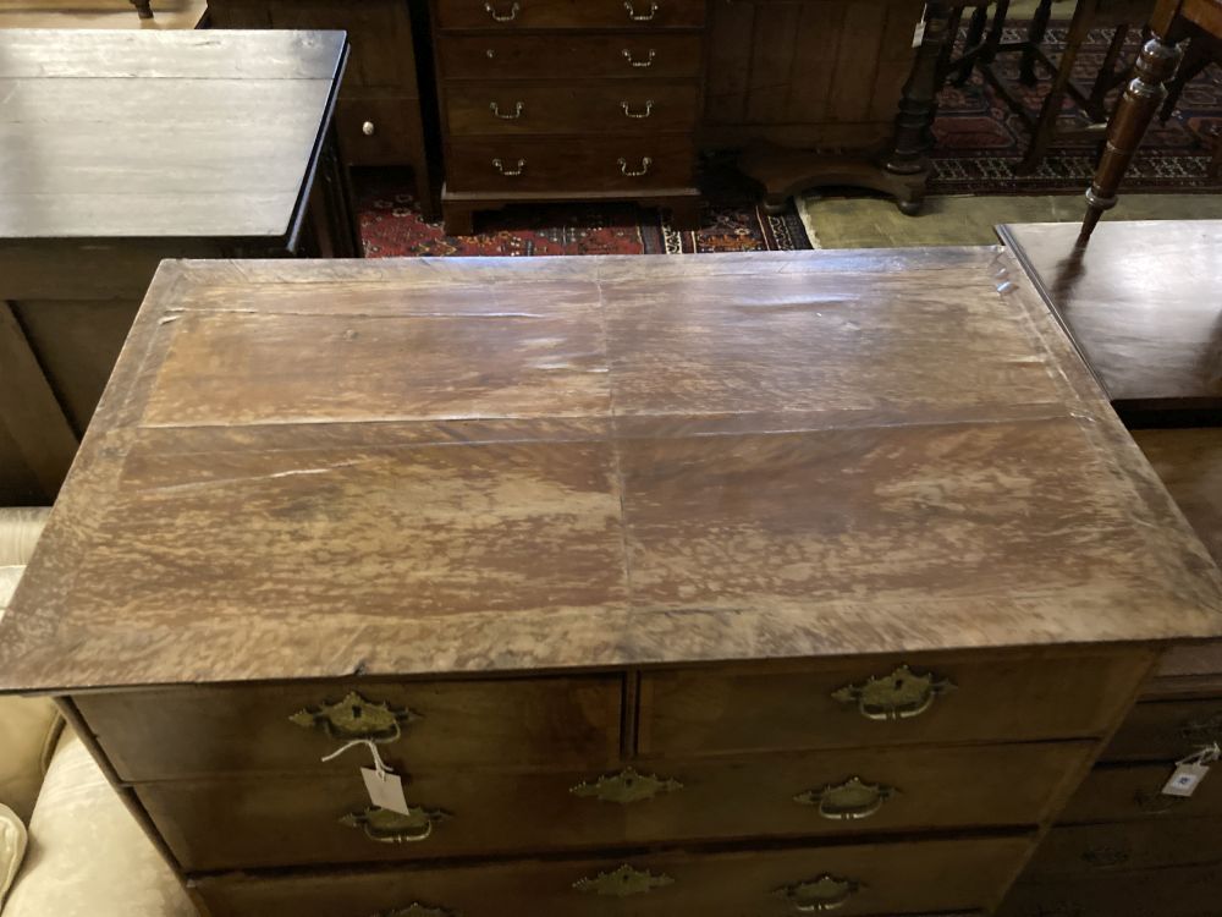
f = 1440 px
[request] camera to the brass drawer handle located at [356, 719] distance pls
Roughly is fine. Write numbers in words.
[reply] One hundred twenty-seven centimetres.
[request] Assess if the surface at [253, 114] is at a larger distance from the camera than the surface at [1038, 339].
[reply] Yes.
[request] Tell me if the drawer front located at [606, 808] is nearer to the camera than 270 centimetres.
[reply] Yes.
[request] Is the surface at [793, 783] less than 300 centimetres away from where the picture was taken?
[reply] Yes.
[request] How far does the camera sit from the surface at [1210, 378]? Roughly is fine. Write numbers in words.
[reply] One hundred seventy-five centimetres.
